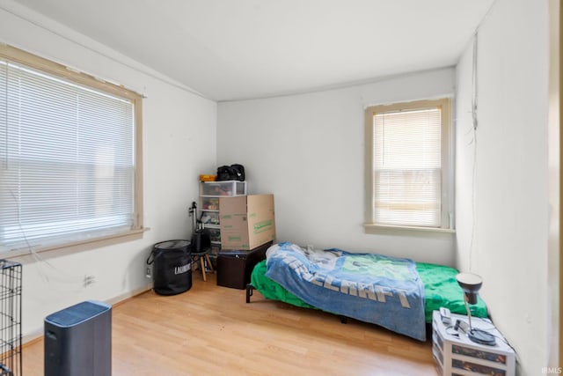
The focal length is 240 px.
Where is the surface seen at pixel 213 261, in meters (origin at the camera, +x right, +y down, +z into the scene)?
(-1.02, 1.11, 3.56)

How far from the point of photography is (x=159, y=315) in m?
2.30

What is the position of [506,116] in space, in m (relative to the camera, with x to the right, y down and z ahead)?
(1.44, -0.46, 1.52)

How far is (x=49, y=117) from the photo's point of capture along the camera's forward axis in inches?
79.4

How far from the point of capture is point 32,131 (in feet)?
6.29

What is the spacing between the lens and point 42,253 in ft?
6.39

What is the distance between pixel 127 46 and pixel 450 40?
3.04 m

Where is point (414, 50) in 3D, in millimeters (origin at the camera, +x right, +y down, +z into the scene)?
(1313, -1352, 2342)

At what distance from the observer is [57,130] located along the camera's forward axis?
206 cm

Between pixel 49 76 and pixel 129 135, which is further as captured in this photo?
pixel 129 135

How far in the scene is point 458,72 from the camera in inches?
100

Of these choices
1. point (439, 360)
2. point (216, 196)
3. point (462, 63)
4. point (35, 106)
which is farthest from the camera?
point (216, 196)

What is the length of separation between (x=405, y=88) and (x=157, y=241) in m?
3.57

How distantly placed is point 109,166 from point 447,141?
370 centimetres

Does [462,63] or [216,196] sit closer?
[462,63]

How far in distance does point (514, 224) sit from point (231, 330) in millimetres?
2198

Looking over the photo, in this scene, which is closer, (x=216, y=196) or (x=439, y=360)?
(x=439, y=360)

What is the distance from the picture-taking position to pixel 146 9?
1790mm

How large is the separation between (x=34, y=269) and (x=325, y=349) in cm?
239

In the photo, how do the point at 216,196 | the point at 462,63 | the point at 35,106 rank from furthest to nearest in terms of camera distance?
the point at 216,196, the point at 462,63, the point at 35,106

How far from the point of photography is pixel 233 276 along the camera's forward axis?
2.97m

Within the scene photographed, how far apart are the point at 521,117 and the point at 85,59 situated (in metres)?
3.42

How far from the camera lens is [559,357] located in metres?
1.02
